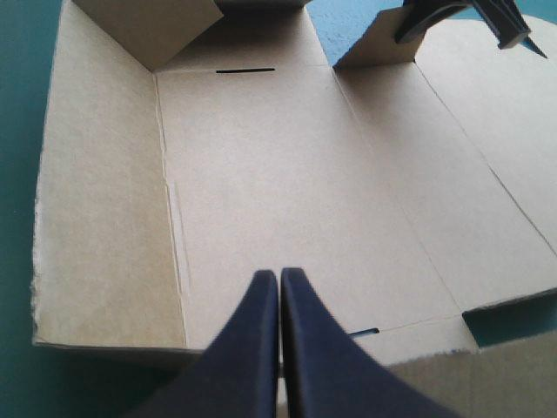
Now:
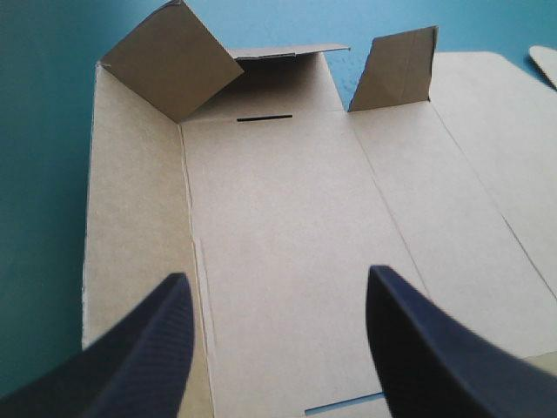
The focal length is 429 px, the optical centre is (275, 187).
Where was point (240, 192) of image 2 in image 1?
[218, 138]
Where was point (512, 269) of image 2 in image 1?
[501, 215]
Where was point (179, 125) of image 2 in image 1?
[153, 74]
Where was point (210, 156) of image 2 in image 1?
[186, 104]
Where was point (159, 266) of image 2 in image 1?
[128, 198]
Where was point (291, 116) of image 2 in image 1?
[274, 69]
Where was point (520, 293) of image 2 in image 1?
[510, 238]
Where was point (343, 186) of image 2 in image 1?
[327, 136]
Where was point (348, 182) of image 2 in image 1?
[332, 132]
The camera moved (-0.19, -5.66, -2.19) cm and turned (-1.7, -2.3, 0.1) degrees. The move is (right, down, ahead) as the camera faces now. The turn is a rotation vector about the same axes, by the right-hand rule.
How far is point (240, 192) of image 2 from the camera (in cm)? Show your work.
In image 1: (218, 138)
Lens distortion: small
Without the rotation = (218, 138) rotated by (1.7, 2.3, -0.1) degrees = (235, 125)
Parallax in y = 125 - 192 = -67 px
Pixels from centre = 125 - 187 = -62 px
Depth = (focal length × move down - pixels from centre × move ahead) / parallax = (429 × (-5.66) - (-62) × (-2.19)) / (-67) = (-2428.14 - 135.78) / (-67) = -2563.92 / (-67) = 38.3 cm
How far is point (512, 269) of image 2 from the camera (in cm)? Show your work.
In image 1: (501, 215)
Lens distortion: small
Without the rotation = (501, 215) rotated by (1.7, 2.3, -0.1) degrees = (523, 202)
Parallax in y = 202 - 269 = -67 px
Pixels from centre = 202 - 187 = 15 px
Depth = (focal length × move down - pixels from centre × move ahead) / parallax = (429 × (-5.66) - 15 × (-2.19)) / (-67) = (-2428.14 - (-32.85)) / (-67) = -2395.29 / (-67) = 35.8 cm
